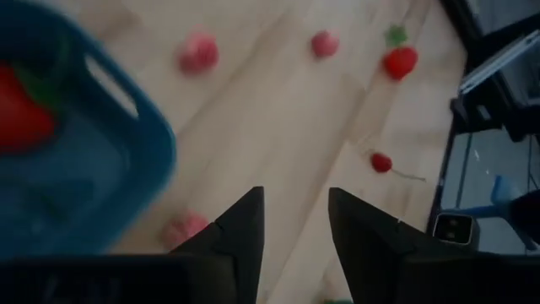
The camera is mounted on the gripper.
Which word, right or left, makes 'the red fruit at (400, 60) is not to the ___ of the gripper' false from the camera's view? Return JSON. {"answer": "right"}
Suppose two copies of the red fruit at (400, 60) slid sideways at the same speed in opposite directions. Which way, right or left, is the one that exits the photo last going? Return JSON. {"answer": "left"}
